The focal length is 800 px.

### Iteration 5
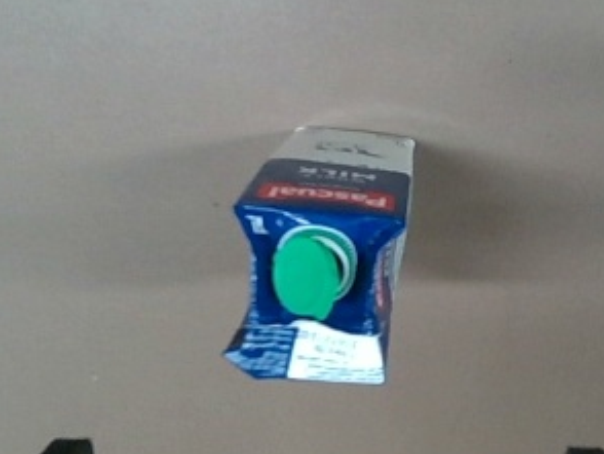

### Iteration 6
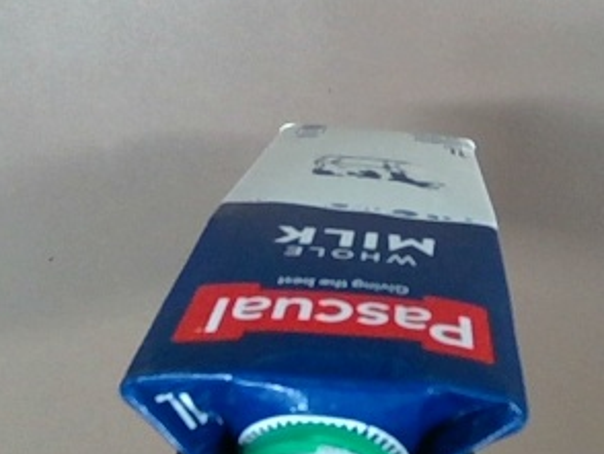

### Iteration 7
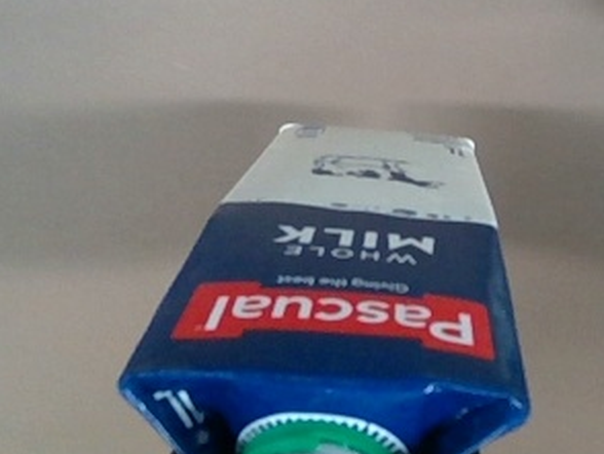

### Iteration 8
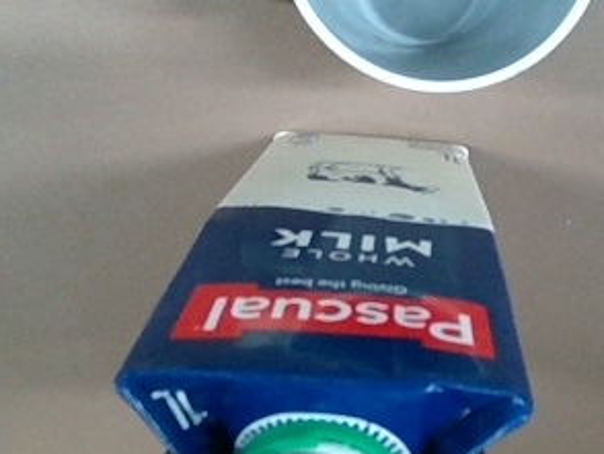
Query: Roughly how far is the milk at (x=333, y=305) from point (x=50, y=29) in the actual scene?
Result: Approx. 20.5cm
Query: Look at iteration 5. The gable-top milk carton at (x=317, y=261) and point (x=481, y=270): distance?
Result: Approx. 23.0cm
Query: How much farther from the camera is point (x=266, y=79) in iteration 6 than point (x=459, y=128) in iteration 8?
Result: 17.5cm
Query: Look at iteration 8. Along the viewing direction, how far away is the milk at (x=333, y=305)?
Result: Approx. 14.3cm
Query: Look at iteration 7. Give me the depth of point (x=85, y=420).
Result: Approx. 52.5cm
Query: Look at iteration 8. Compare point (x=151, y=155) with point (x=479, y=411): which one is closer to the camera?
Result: Point (x=479, y=411)
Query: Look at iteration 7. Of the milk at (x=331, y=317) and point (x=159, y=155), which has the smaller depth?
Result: The milk at (x=331, y=317)
